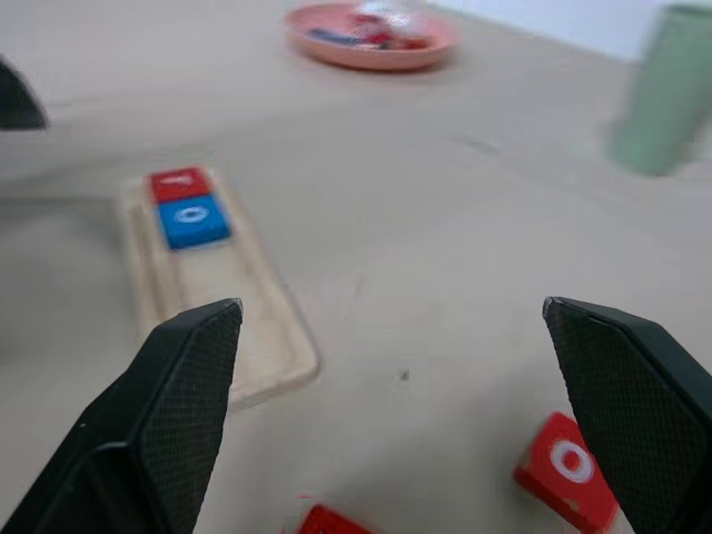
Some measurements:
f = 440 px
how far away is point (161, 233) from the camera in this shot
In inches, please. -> 9 in
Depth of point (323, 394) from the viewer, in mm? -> 171 mm
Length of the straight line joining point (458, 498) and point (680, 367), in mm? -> 100 mm
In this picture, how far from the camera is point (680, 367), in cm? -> 7 cm
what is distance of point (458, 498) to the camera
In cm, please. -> 14 cm
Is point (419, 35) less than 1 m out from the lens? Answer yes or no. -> yes
